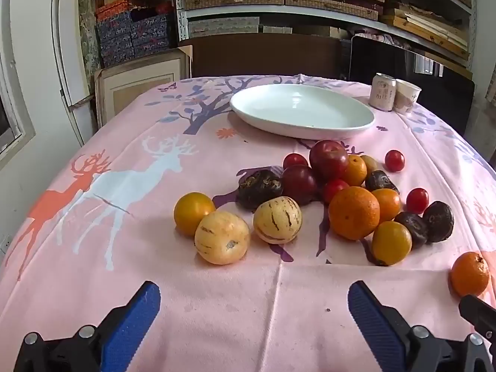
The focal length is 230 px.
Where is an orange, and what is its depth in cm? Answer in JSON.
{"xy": [353, 210], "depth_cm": 17.4}
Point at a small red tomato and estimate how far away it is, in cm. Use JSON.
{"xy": [417, 200], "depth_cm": 20.7}
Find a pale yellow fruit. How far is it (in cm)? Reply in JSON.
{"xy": [222, 237], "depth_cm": 16.1}
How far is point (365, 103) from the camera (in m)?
0.483
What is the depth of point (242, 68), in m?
1.049
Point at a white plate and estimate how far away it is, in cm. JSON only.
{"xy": [290, 110], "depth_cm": 39.2}
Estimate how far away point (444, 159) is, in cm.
30.8
